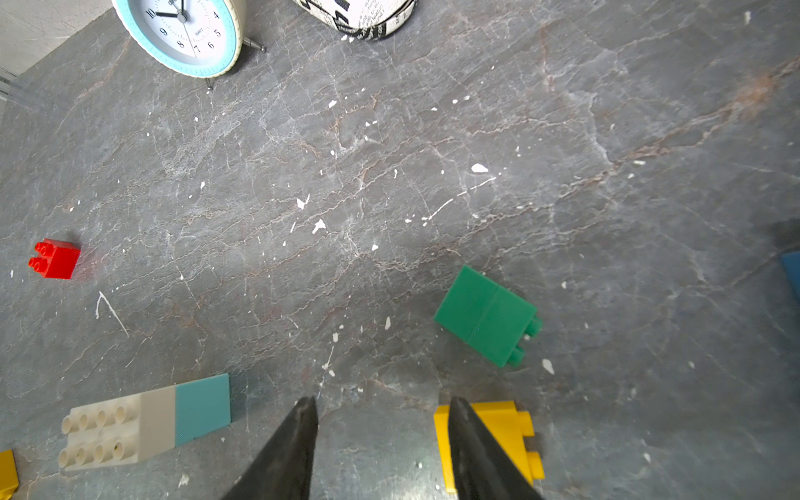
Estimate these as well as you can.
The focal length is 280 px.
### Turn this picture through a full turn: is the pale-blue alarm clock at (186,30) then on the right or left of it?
Left

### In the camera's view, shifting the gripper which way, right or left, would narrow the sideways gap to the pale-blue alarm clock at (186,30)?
Left

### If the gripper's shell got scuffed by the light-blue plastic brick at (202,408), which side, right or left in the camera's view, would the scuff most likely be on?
Left

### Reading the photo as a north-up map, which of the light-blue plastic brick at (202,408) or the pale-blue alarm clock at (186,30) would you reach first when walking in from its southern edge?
The light-blue plastic brick

